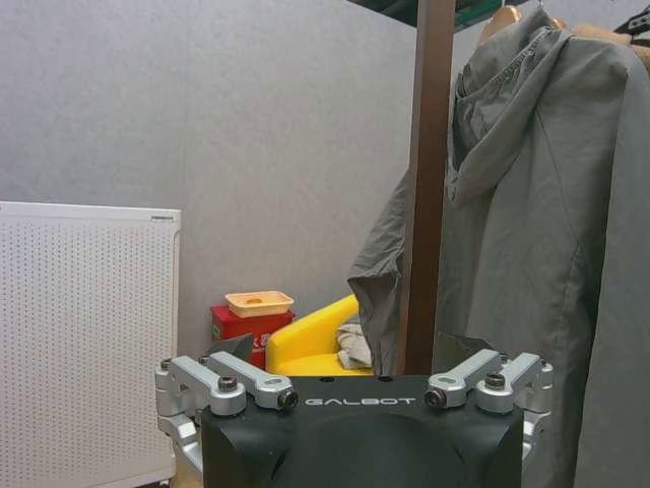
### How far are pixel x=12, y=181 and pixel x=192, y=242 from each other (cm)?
About 69.4 cm

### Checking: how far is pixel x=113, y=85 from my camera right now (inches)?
About 63.1 in

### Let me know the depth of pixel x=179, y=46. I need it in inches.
About 67.4 in

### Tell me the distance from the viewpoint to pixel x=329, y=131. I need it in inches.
About 84.1 in

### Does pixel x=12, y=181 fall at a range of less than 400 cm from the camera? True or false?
True

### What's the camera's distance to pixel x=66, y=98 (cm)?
About 152.9 cm

